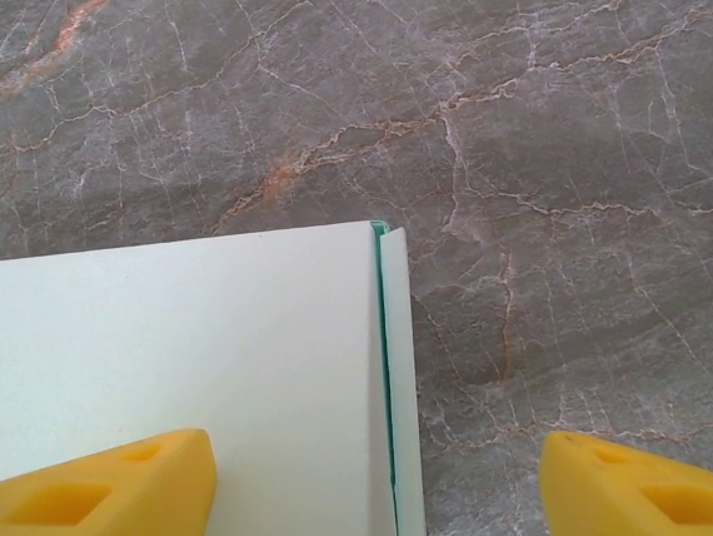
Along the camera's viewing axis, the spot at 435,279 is 16.1 cm out.
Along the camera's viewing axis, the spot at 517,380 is 15.3 cm out.
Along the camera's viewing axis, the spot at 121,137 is 19.2 cm out.
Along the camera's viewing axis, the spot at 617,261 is 15.0 cm out.
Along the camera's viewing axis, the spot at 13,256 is 19.6 cm out.
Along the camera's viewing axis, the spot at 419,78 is 17.0 cm out.
